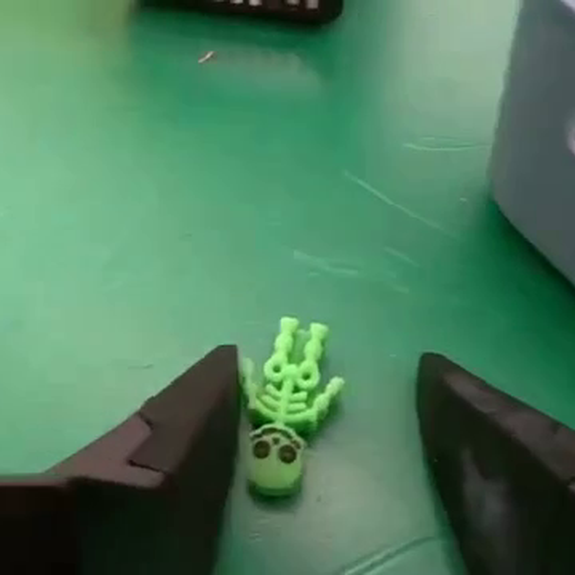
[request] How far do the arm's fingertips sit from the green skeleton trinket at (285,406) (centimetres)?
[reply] 1.6 centimetres.
